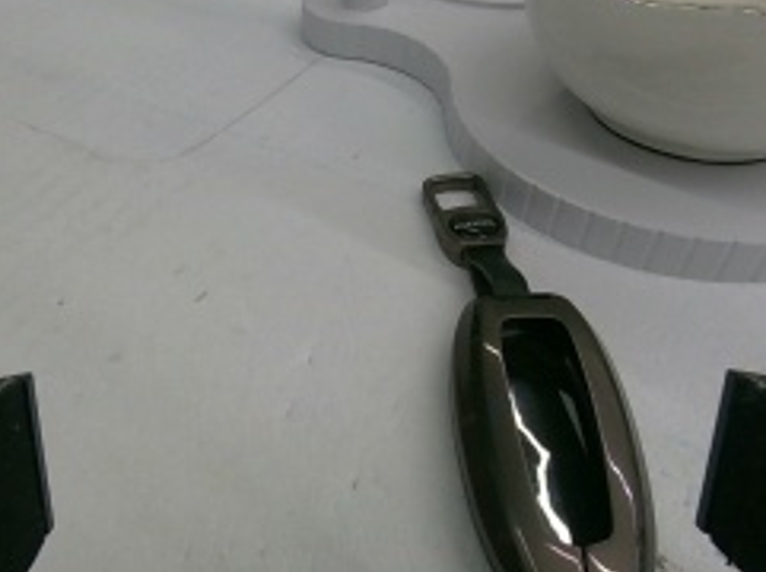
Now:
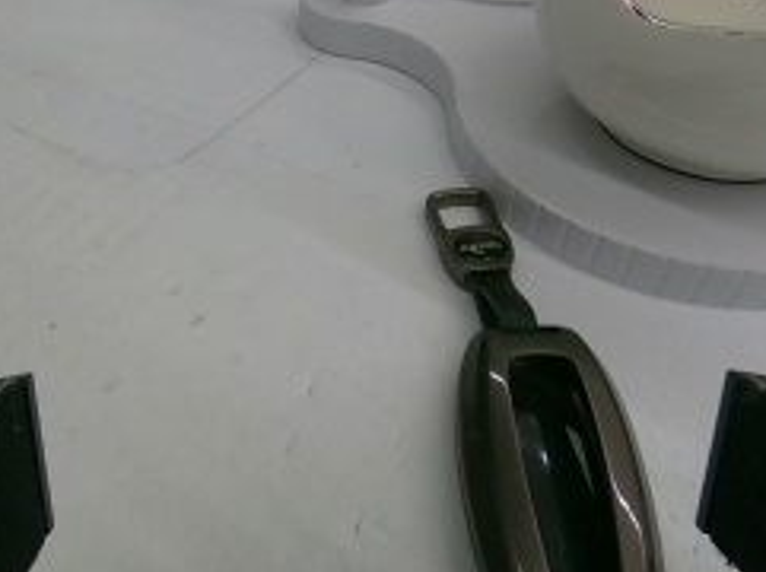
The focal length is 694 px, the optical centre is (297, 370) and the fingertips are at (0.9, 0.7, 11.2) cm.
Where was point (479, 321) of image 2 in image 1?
[473, 291]
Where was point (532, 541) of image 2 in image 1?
[525, 492]
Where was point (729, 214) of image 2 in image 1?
[718, 192]
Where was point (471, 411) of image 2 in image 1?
[466, 374]
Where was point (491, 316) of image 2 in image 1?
[484, 286]
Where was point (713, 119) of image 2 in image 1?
[697, 95]
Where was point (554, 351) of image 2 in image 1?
[547, 315]
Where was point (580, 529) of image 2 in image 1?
[571, 480]
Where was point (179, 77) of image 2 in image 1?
[185, 79]
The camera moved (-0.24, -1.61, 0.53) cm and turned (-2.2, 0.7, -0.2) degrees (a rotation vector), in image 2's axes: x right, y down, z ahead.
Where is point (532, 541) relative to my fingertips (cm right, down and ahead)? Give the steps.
Same point in image 1: (525, 492)
Lens distortion: small
Corrected for the turn = (525, 492) rotated by (2.2, -0.7, 0.2) degrees = (514, 465)
Disparity in y = 465 - 541 = -76 px
Pixels from centre = 465 - 370 = 95 px
Depth = (focal length * move down - pixels from centre * move ahead) / disparity = (694 * (-1.61) - 95 * 0.53) / (-76) = (-1117.34 - 50.35) / (-76) = -1167.69 / (-76) = 15.4 cm
Right of the camera = (x - centre x) * depth / focal length = (532 - 297) * 15.4 / 694 = 5.2 cm
Down from the camera = (y - centre y) * depth / focal length = (541 - 370) * 15.4 / 694 = 3.8 cm
From the fingertips = (right, down, depth) - fingertips = (5.2, 3.8, 15.4) - (0.9, 0.7, 11.2) = (4.3, 3.1, 4.2) cm
Between the fingers? no
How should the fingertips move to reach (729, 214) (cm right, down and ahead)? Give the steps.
Same point in image 1: (718, 192)
Lens distortion: small
Corrected for the turn = (718, 192) rotated by (2.2, -0.7, 0.2) degrees = (712, 166)
Disparity in y = 166 - 214 = -48 px
Pixels from centre = 166 - 370 = -204 px
Depth = (focal length * move down - pixels from centre * move ahead) / disparity = (694 * (-1.61) - (-204) * 0.53) / (-48) = (-1117.34 - (-108.12)) / (-48) = -1009.22 / (-48) = 21.0 cm
Right of the camera ~ 13.2 cm
Down from the camera ~ -4.8 cm
From the fingertips = (right, down, depth) - fingertips = (13.2, -4.8, 21.0) - (0.9, 0.7, 11.2) = (12.3, -5.5, 9.8) cm
Between the fingers? no
